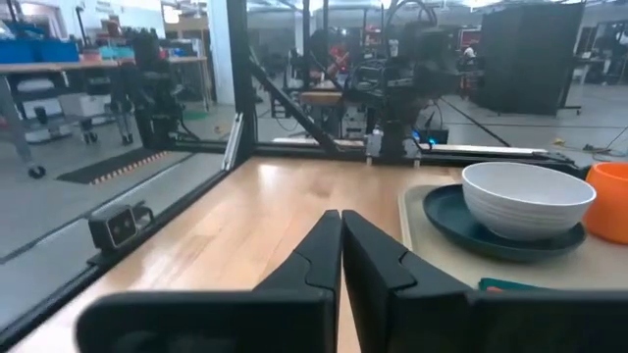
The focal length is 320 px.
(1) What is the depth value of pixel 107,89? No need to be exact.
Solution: 355 cm
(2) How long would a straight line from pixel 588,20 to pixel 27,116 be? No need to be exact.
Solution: 654 cm
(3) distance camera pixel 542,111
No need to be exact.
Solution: 430 cm
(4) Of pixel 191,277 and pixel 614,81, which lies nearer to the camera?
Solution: pixel 191,277
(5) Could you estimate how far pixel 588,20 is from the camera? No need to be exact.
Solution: 395 cm
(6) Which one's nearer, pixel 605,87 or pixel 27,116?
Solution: pixel 27,116
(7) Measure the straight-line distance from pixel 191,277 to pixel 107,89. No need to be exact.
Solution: 400 cm
